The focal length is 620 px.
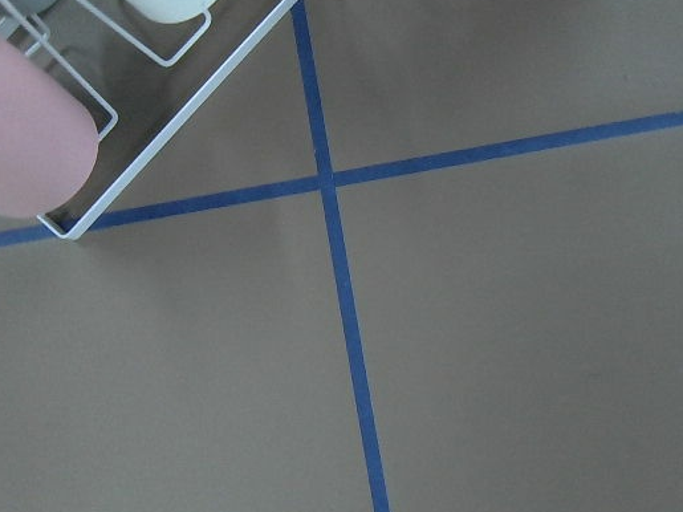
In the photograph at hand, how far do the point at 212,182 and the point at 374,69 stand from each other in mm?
131

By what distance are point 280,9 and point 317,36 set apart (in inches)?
1.14

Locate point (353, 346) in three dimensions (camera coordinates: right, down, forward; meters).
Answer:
(0.008, 0.059, 0.401)

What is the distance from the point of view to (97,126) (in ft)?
1.370

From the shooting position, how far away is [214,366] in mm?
405

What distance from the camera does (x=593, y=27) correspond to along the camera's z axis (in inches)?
15.98

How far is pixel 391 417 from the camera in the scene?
396mm

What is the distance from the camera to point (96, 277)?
0.413m

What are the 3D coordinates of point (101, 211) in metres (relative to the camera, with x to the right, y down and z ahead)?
(-0.158, -0.029, 0.415)

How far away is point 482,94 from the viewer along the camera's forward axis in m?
0.407

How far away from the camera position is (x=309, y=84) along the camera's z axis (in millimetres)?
415

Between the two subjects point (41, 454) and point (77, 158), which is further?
point (41, 454)

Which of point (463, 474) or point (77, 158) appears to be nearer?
point (77, 158)

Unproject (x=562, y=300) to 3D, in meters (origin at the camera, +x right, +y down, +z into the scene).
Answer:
(0.144, 0.029, 0.395)

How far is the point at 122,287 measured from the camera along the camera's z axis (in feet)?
1.352

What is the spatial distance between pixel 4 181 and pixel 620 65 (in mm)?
375

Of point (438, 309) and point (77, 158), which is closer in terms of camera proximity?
point (77, 158)

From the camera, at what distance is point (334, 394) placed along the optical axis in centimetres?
39.9

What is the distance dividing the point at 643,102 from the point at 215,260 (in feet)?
0.987

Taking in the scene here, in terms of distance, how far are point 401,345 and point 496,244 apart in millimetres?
91

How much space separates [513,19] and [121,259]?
1.000 ft
